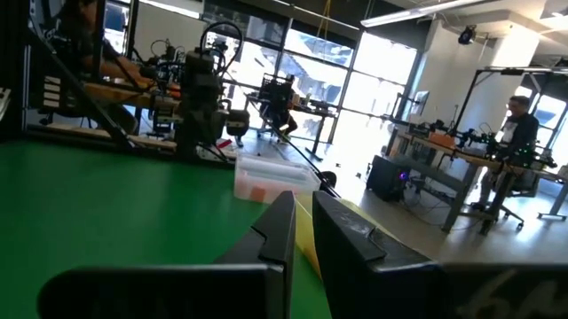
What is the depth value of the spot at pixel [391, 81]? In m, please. 4.884 metres
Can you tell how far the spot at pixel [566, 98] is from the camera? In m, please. 3.770 metres
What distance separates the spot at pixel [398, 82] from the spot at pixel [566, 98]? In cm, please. 216.2 centimetres
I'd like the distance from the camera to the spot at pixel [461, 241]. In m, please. 2.952 metres
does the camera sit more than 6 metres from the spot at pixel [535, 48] no
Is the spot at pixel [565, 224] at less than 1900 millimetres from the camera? no
